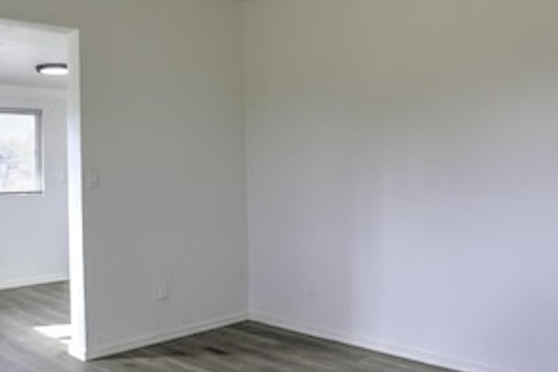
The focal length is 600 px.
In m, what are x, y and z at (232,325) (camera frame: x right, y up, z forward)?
(-0.37, -1.08, 4.69)

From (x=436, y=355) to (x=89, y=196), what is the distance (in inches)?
94.3

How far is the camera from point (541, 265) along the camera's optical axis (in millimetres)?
3367

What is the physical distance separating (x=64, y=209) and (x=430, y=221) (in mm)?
4477

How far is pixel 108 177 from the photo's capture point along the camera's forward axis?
3912 millimetres

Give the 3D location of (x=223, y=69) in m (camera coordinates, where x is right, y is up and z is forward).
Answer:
(-0.45, 0.91, 4.68)

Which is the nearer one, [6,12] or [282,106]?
[6,12]

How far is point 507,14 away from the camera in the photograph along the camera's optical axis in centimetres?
344

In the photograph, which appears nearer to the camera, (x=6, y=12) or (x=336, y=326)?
(x=6, y=12)

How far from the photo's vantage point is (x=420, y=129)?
3814mm

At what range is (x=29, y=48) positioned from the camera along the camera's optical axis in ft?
15.2

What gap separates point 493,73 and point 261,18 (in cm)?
192

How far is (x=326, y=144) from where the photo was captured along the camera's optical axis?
430 cm

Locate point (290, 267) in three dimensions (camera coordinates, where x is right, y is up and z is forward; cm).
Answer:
(8, -61, 458)

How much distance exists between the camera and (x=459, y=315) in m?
3.69

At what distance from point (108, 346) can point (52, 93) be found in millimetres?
3731

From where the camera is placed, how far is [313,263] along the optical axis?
4424 millimetres

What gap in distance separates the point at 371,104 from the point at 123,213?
1.82 metres

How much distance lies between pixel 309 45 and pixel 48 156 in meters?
3.69

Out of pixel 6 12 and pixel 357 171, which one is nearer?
pixel 6 12

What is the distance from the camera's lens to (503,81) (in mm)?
3475
